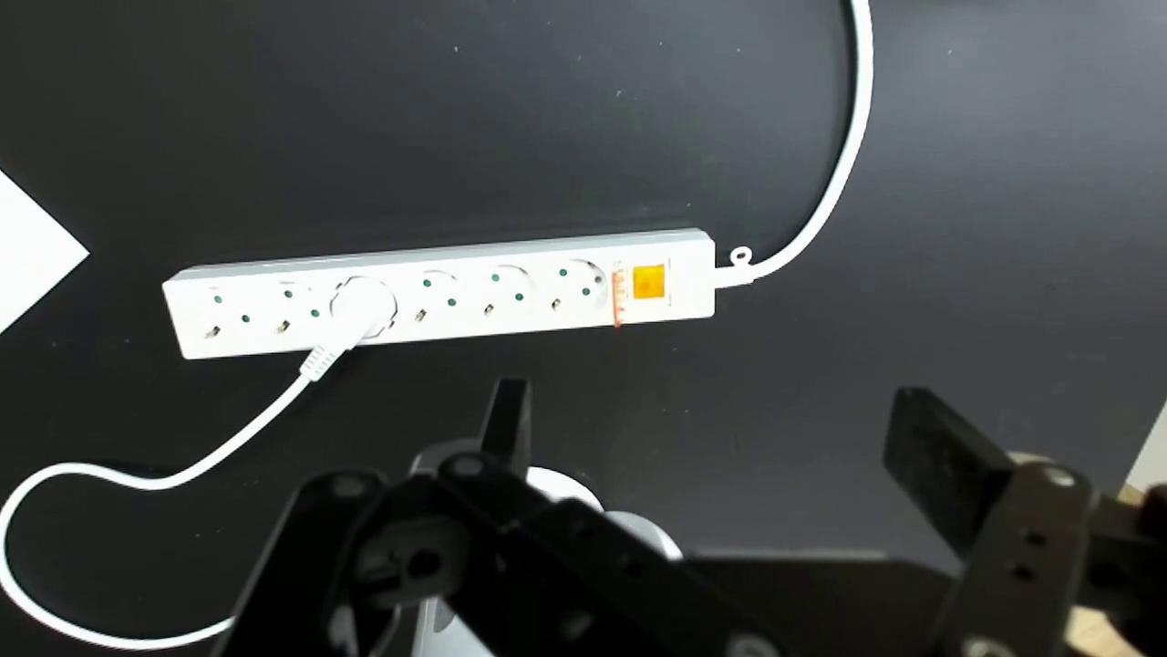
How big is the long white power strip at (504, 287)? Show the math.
Physical size: about 32.2 cm
Opposite edges: (170, 314), (711, 271)
Size in pixels = sqrt((711 - 170)^2 + (314 - 271)^2) = 543 px
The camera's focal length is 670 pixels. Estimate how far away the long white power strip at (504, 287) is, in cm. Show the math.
Depth = focal length * physical size / size in pixels = 670 * 32.2 / 543 = 39.7 cm
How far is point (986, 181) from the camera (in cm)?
44.0
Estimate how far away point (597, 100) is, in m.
0.404
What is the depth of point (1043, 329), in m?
0.481
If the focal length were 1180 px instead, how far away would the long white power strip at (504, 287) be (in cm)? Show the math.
Depth = focal length * physical size / size in pixels = 1180 * 32.2 / 543 = 70.0 cm
